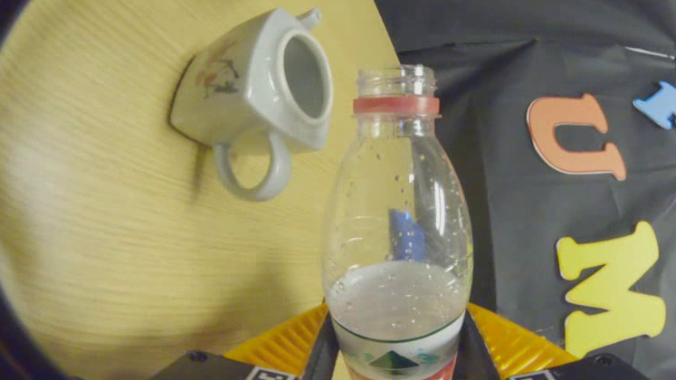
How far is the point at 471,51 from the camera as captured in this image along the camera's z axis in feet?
2.200

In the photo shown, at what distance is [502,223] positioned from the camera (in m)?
0.604

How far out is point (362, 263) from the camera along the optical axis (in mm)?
101

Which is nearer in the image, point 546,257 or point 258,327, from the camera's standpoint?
point 258,327

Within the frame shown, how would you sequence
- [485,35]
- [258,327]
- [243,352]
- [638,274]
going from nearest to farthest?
[243,352] → [258,327] → [638,274] → [485,35]

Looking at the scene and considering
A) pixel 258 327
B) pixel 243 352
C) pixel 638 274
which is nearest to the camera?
pixel 243 352

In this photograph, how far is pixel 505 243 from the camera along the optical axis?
0.588 m

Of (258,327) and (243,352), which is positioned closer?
(243,352)

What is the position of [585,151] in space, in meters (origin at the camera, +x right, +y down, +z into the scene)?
(0.595, -0.118, 0.537)

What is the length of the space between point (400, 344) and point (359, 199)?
0.215ft

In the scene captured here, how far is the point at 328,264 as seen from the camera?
11.1 centimetres

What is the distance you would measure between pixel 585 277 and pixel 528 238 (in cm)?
18.4

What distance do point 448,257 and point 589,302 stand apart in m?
0.654

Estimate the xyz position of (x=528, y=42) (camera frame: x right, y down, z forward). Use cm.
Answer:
(49.7, -47.6, 60.4)

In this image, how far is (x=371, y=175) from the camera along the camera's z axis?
0.101 meters

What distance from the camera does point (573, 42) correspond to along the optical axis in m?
0.559

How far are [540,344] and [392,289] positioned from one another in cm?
6.6

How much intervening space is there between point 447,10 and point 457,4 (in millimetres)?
40

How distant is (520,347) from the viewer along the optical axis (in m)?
0.081

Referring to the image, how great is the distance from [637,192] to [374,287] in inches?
32.51

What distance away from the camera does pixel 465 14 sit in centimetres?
66.0

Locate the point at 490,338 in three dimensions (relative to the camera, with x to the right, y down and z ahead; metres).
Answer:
(0.058, 0.068, 0.093)

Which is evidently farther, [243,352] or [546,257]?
[546,257]
